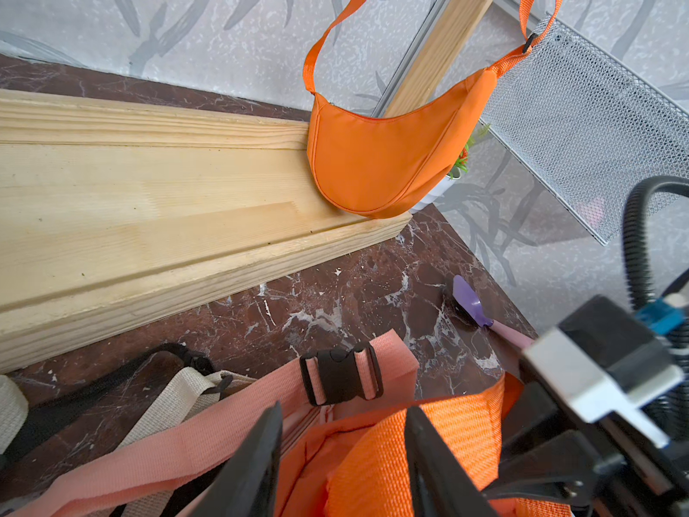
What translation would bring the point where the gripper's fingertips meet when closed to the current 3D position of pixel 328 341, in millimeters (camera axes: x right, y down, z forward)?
(-19, 44, 256)

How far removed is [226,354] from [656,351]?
0.977 ft

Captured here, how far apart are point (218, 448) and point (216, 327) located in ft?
0.385

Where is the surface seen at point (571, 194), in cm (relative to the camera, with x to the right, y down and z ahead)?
(43.1, -11.3, 55.3)

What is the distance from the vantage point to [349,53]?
2.227 ft

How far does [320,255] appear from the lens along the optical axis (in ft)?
1.292

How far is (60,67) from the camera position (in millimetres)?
383

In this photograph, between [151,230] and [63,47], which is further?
[63,47]

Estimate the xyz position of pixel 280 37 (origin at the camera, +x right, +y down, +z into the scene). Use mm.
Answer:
(-127, -405, 564)

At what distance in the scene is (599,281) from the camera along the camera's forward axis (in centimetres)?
59.6

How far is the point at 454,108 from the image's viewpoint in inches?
13.96

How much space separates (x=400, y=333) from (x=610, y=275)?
1.591 ft

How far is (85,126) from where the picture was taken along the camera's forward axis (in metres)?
0.315

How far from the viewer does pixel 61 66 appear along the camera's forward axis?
15.12 inches

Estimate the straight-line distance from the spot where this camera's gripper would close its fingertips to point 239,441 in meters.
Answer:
0.152

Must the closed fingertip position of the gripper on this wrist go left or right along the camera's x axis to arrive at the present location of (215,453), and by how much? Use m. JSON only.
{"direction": "left", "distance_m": 0.088}

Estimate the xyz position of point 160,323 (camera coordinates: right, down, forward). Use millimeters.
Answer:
(-173, 57, 271)

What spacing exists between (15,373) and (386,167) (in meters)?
0.414

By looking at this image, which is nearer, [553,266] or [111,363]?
[111,363]

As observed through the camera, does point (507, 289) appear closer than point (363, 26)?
No

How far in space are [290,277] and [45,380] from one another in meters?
0.231

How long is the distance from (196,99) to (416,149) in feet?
1.254

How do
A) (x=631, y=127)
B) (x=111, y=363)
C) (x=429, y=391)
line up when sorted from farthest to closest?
(x=631, y=127), (x=429, y=391), (x=111, y=363)

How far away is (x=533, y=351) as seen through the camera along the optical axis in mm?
147

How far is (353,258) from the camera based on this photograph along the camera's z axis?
0.459m

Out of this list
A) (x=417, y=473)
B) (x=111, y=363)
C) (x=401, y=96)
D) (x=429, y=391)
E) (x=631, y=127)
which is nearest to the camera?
(x=417, y=473)

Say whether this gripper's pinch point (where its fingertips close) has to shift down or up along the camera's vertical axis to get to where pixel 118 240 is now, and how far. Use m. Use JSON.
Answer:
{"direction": "up", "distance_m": 0.067}
